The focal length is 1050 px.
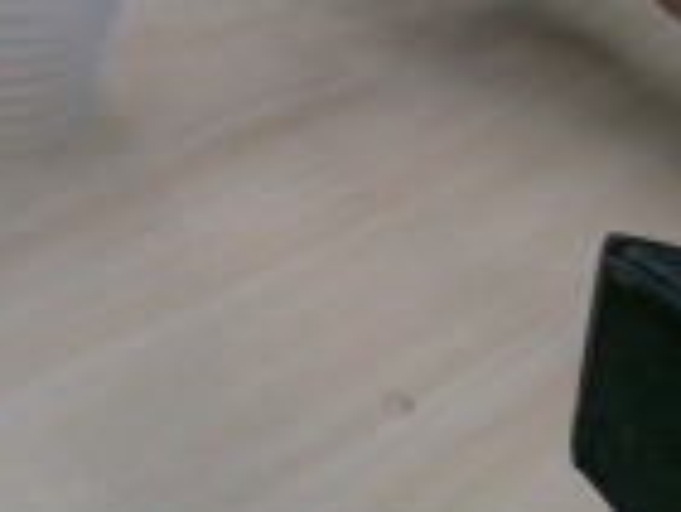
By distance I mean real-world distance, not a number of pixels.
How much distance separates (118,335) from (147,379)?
11 millimetres

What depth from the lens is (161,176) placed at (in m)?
0.233

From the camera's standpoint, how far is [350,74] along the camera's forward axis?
0.295 meters

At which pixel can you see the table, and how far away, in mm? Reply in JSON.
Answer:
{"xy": [311, 229], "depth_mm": 240}

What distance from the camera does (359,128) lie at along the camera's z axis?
27.7 centimetres

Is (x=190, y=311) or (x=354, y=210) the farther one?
(x=354, y=210)

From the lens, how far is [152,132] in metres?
0.243

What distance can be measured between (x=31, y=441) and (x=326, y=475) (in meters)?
0.053

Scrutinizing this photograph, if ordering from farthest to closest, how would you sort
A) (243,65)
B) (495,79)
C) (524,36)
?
1. (524,36)
2. (495,79)
3. (243,65)

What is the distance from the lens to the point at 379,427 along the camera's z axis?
207mm

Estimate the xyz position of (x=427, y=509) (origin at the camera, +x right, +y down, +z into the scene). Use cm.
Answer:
(1.4, 4.5, 19.7)

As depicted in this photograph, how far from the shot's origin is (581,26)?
1.214 ft

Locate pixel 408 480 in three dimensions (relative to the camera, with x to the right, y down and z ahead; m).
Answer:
(0.011, 0.041, 0.200)

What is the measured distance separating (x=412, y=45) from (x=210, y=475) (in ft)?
0.571

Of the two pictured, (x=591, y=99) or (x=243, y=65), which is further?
(x=591, y=99)

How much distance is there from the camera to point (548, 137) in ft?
1.016

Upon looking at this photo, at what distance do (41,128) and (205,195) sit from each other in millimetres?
40

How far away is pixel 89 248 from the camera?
208 mm
